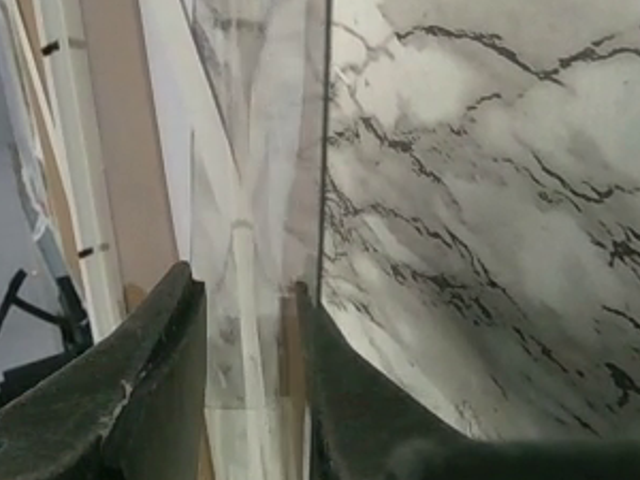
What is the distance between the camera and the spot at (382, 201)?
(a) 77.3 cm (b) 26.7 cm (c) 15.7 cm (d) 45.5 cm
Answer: c
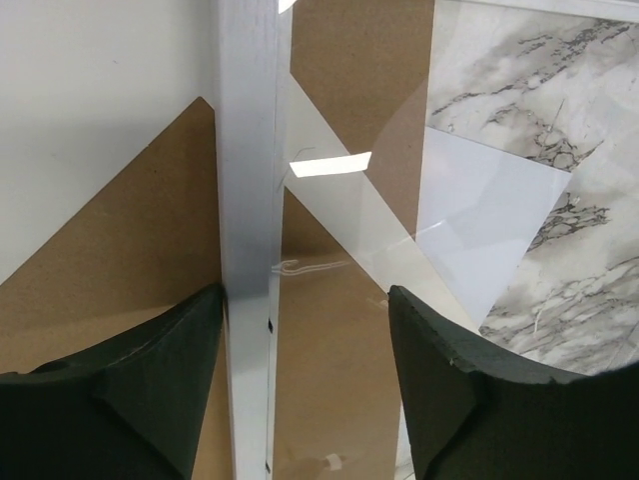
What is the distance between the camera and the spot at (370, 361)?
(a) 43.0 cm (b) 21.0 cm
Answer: b
